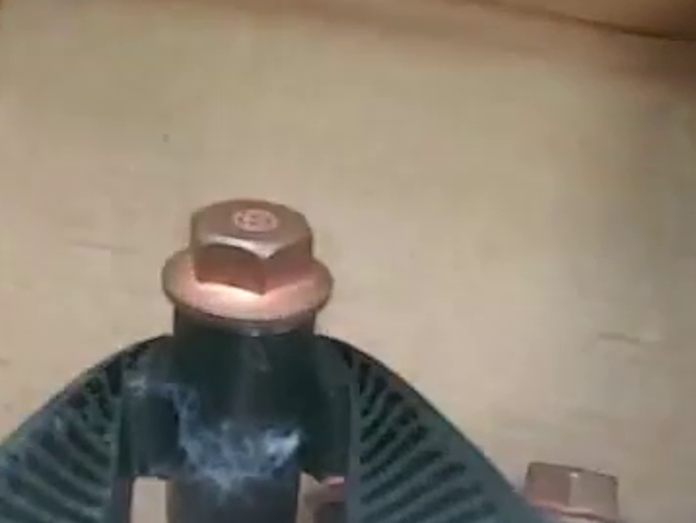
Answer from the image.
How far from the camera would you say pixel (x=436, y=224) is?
19.3 centimetres from the camera.

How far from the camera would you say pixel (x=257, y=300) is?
10.6 centimetres from the camera.

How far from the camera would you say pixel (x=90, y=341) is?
19.4 centimetres from the camera.

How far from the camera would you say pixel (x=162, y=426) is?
11.4 centimetres from the camera.

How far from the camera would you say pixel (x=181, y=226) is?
20.1 centimetres from the camera.

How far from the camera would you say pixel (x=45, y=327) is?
19.7 centimetres from the camera.

